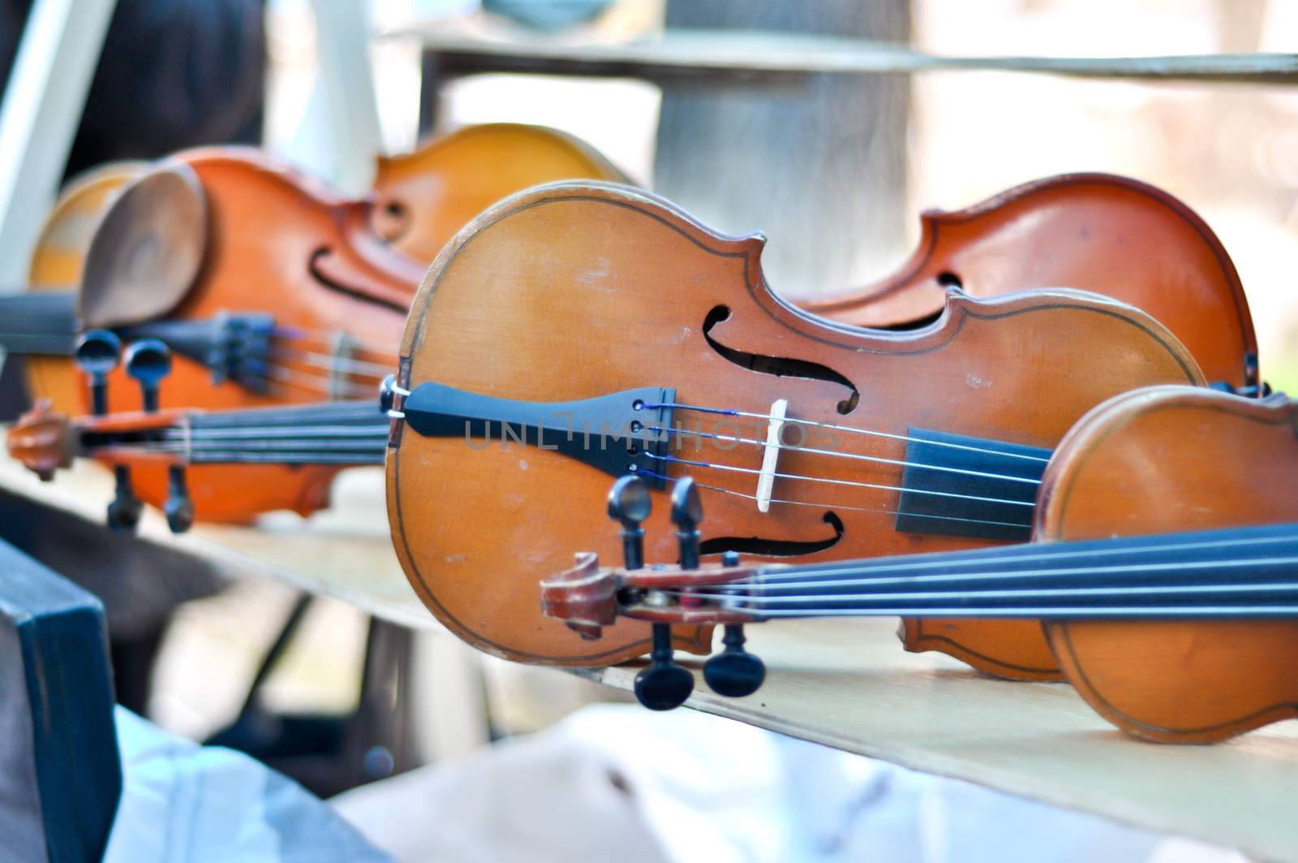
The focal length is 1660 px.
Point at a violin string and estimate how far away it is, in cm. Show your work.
Location: (847, 429)
Edges: (644, 406), (1045, 460)
Apparent size = sqrt((1045 - 644)**2 + (460 - 406)**2) = 405 px
Actual size ~ 16.2 cm
Distance from the camera = focal length * actual size / apparent size = 1660 * 16.2 / 405 = 66.4 cm
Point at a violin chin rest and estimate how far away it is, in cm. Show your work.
Location: (146, 248)
Edges: (101, 326), (191, 168)
Apparent size = sqrt((191 - 101)**2 + (326 - 168)**2) = 182 px
Actual size ~ 10.7 cm
Distance from the camera = focal length * actual size / apparent size = 1660 * 10.7 / 182 = 97.6 cm
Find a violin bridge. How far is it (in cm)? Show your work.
Location: (771, 454)
Edges: (761, 511), (780, 399)
Apparent size = sqrt((780 - 761)**2 + (511 - 399)**2) = 114 px
Actual size ~ 4.5 cm
Distance from the camera = focal length * actual size / apparent size = 1660 * 4.5 / 114 = 65.5 cm
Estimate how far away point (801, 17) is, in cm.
123.2
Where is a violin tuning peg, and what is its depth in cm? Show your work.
Location: (631, 516)
Edges: (627, 476), (635, 568)
Apparent size = sqrt((635 - 627)**2 + (568 - 476)**2) = 92 px
Actual size ~ 3.4 cm
Distance from the camera = focal length * actual size / apparent size = 1660 * 3.4 / 92 = 61.3 cm
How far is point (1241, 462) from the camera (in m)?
0.60
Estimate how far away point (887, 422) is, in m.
0.67
